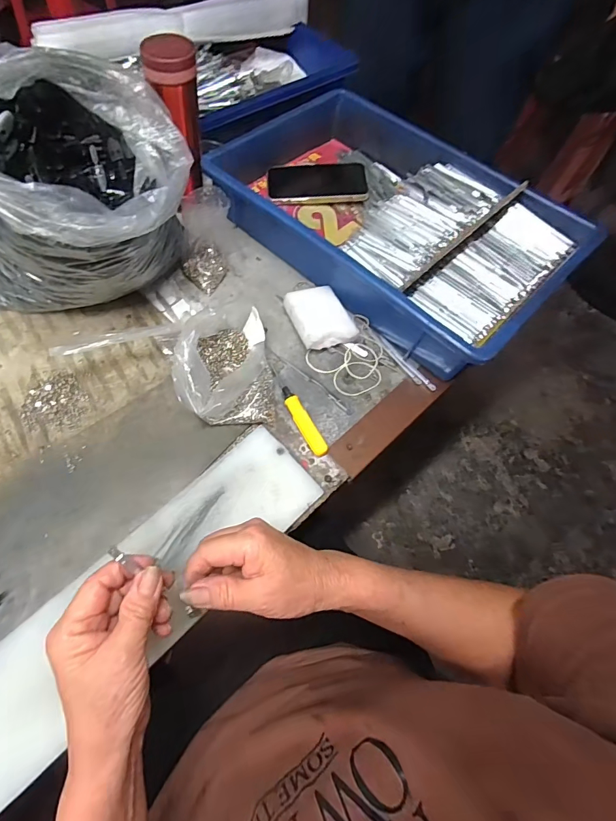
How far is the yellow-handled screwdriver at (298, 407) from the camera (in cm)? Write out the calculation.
Edges: (268, 355), (325, 456)
Real size parallel to the image plane: about 12.7 cm
Size in pixels = sqrt((325 - 268)^2 + (456 - 355)^2) = 116 px
Focal length: about 400 px
Depth = focal length * real size / size in pixels = 400 * 12.7 / 116 = 43.8 cm
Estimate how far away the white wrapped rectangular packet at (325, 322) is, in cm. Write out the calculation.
Edges: (306, 288), (335, 346)
Real size parallel to the image plane: about 7.8 cm
Size in pixels = sqrt((335 - 306)^2 + (346 - 288)^2) = 65 px
Depth = focal length * real size / size in pixels = 400 * 7.8 / 65 = 48.0 cm
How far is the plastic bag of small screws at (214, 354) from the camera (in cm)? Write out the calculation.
Edges: (222, 304), (221, 424)
Real size parallel to the image plane: about 13.1 cm
Size in pixels = sqrt((222 - 221)^2 + (424 - 304)^2) = 120 px
Depth = focal length * real size / size in pixels = 400 * 13.1 / 120 = 43.7 cm
